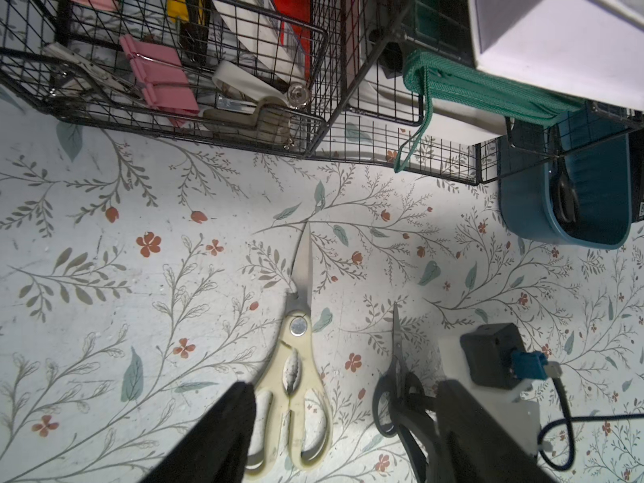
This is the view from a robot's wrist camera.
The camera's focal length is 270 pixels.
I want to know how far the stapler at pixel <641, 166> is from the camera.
36.0 cm
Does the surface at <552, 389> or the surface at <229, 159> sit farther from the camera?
the surface at <552, 389>
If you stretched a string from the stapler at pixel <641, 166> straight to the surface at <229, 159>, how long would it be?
55.9 cm
